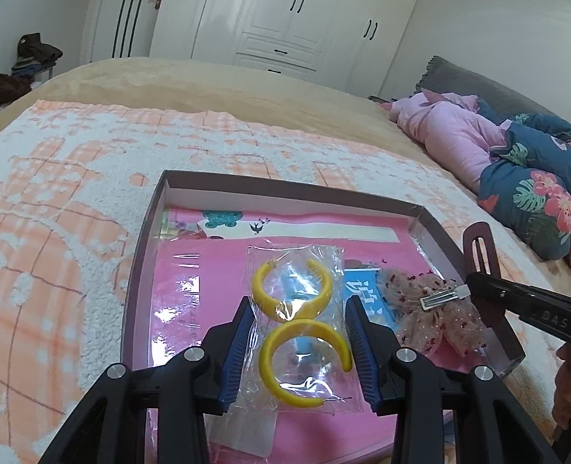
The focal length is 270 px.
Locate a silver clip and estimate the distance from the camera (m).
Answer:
(443, 297), 0.178 m

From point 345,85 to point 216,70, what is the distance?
6.214 ft

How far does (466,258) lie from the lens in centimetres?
20.9

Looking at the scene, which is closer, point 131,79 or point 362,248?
point 362,248

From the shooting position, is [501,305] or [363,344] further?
[501,305]

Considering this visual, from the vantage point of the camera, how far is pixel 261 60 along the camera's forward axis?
6.921 ft

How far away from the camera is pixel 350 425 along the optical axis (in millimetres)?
128

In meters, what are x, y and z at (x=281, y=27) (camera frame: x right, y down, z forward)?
(-0.062, -1.866, 1.918)

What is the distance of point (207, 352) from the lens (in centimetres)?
7.5

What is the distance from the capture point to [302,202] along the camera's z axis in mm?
267

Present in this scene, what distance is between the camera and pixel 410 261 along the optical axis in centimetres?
27.5

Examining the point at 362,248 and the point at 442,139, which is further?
the point at 442,139

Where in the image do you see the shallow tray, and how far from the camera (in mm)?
(144, 267), 152 mm

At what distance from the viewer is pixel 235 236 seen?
0.749ft

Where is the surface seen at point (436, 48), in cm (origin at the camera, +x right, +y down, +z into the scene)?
(136.3, -171.8, 174.4)

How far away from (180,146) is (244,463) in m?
0.345

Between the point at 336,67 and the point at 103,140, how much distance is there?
2.628m

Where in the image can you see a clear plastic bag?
(300, 311)

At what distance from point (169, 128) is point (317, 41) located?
95.64 inches

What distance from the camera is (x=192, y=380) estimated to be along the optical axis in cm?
6.4
